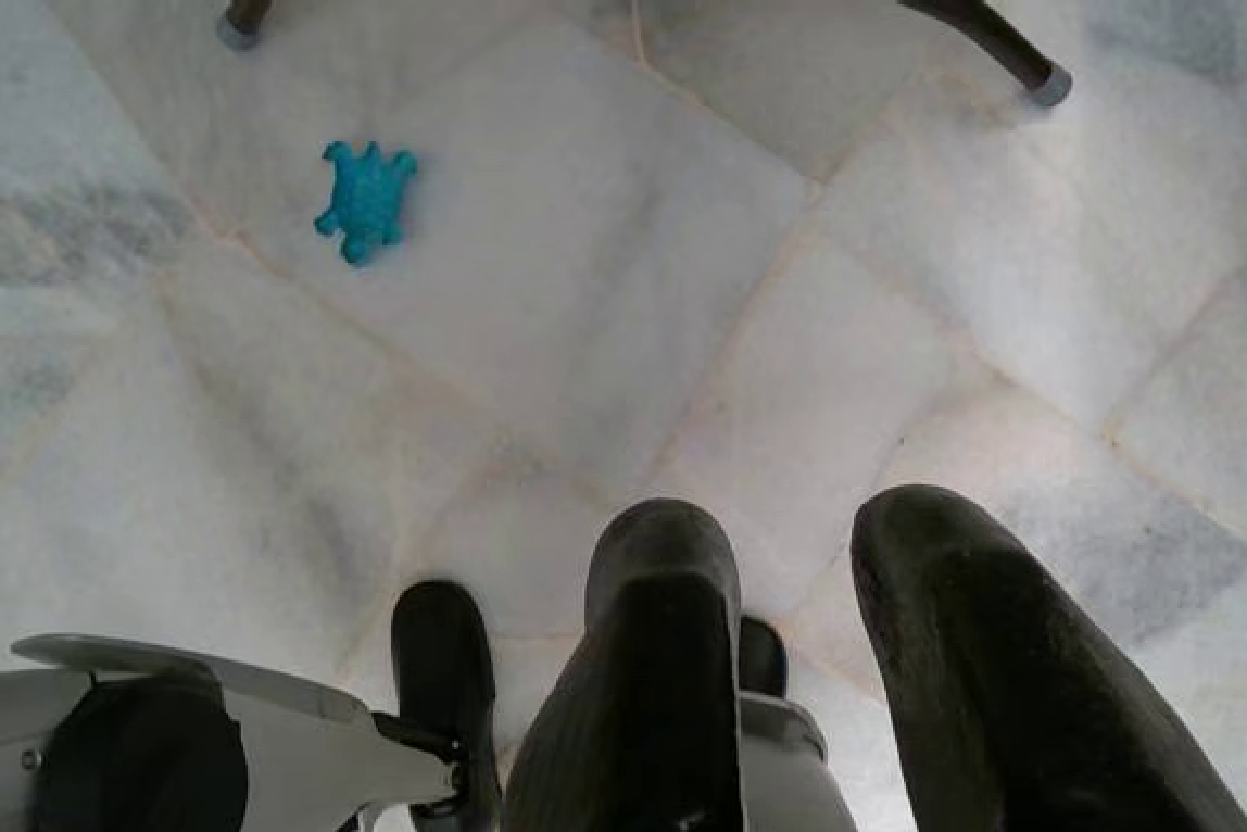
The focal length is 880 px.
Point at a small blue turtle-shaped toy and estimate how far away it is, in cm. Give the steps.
Location: (370, 185)
Edge pixels: (357, 266), (372, 141)
Size in pixels = sqrt((372 - 357)**2 + (266 - 141)**2) = 126 px
Physical size ~ 9.4 cm
Depth = focal length * physical size / size in pixels = 880 * 9.4 / 126 = 65.7 cm
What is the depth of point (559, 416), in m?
0.666
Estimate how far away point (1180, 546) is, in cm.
64.5
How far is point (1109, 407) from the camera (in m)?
0.649
